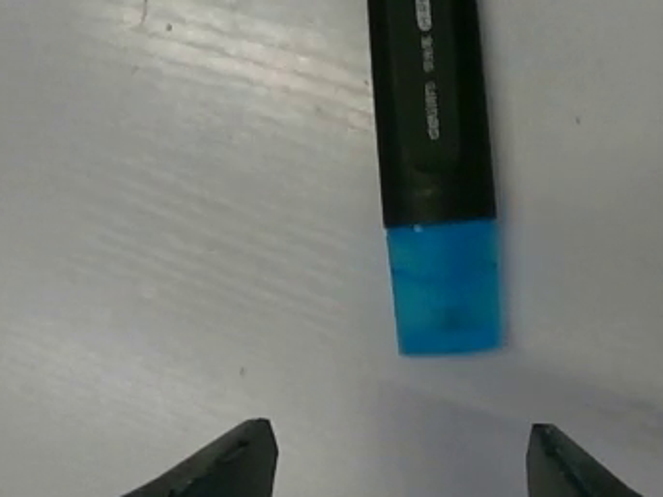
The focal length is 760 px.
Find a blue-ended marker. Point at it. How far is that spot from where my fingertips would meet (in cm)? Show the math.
Where the fingertips would meet: at (396, 440), depth ≈ 14.9 cm
Blue-ended marker: at (433, 134), depth ≈ 17.4 cm
Forward = object depth - fingertip depth = 17.4 - 14.9 = 2.5 cm
Right of the fingertips ≈ 0.7 cm
Down from the fingertips ≈ -6.7 cm
Distance = √(forward² + right² + down²) = √(2.5² + 0.7² + (-6.7)²) = 7.2 cm
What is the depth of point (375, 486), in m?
0.211
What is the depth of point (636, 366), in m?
0.197
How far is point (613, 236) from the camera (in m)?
0.190
